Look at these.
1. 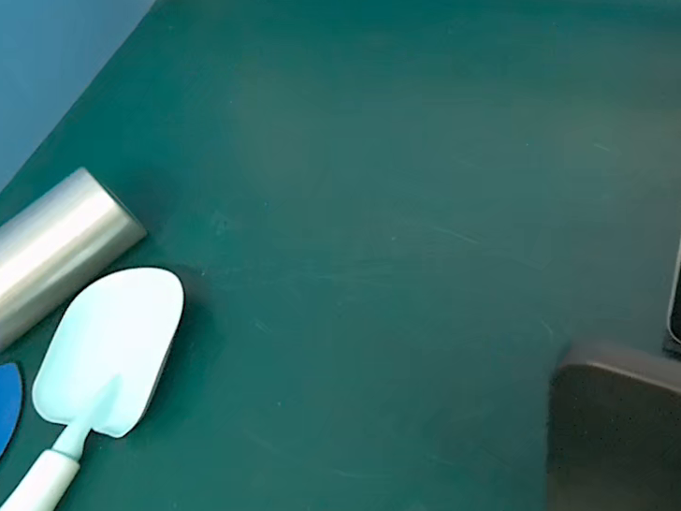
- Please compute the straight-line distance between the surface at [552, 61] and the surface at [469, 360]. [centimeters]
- 20.4 centimeters
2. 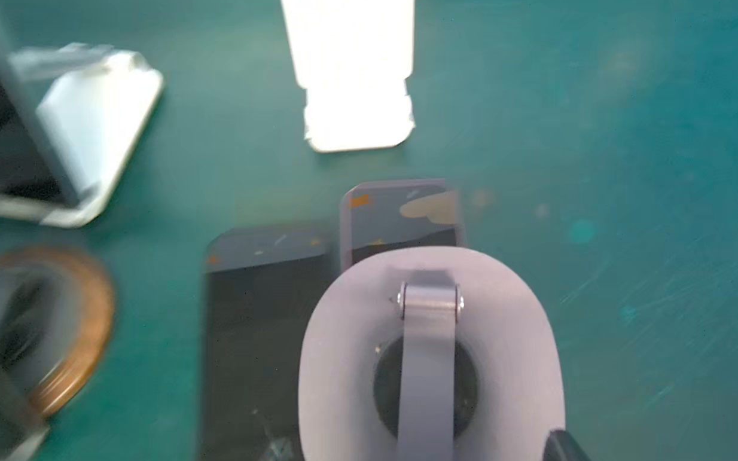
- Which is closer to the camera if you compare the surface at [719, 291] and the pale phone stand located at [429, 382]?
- The pale phone stand located at [429, 382]
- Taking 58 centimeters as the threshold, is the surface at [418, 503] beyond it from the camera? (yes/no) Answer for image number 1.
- No
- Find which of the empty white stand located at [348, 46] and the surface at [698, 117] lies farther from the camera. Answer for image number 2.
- The surface at [698, 117]
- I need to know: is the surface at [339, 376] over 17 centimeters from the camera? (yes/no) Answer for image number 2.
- No
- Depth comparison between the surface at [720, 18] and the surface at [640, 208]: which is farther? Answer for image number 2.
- The surface at [720, 18]
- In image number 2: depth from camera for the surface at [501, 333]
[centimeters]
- 12.4 centimeters
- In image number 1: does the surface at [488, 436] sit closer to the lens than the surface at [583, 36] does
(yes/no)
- Yes
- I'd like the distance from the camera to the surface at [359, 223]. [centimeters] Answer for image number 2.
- 26.1 centimeters
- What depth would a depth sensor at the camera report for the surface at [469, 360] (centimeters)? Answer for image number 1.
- 30.7 centimeters
